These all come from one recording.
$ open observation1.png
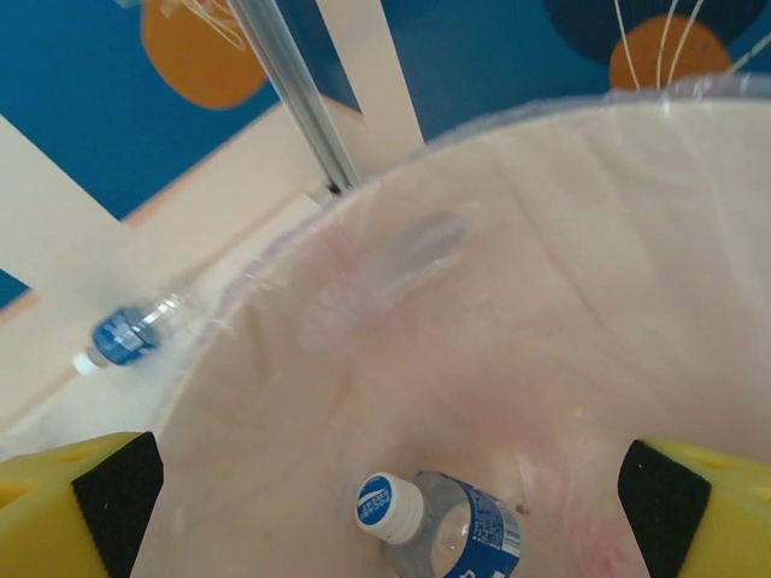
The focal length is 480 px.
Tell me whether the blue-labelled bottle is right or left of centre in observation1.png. left
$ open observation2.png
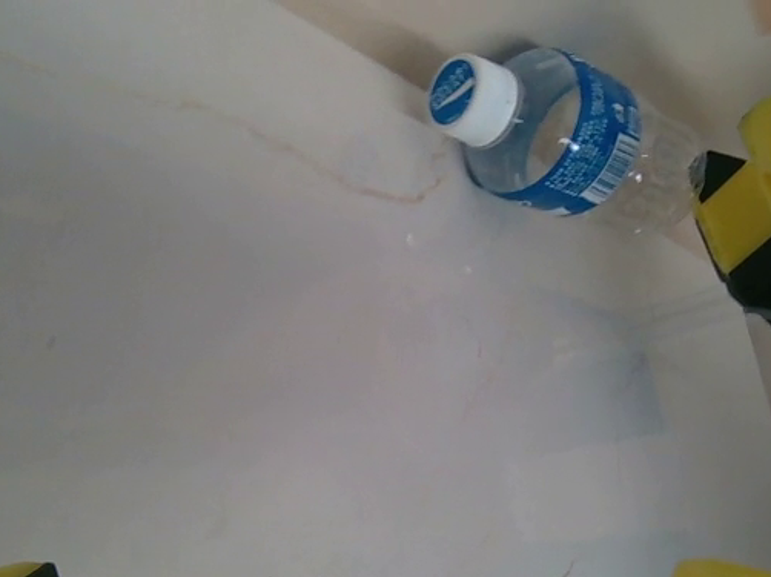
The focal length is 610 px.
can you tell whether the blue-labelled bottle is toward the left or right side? right
